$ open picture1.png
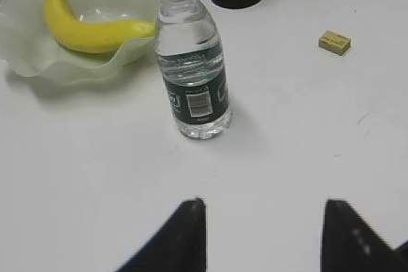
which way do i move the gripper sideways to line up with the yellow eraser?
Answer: Right.
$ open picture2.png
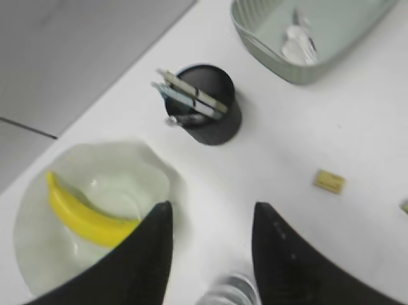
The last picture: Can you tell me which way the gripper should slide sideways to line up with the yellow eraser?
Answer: Right.
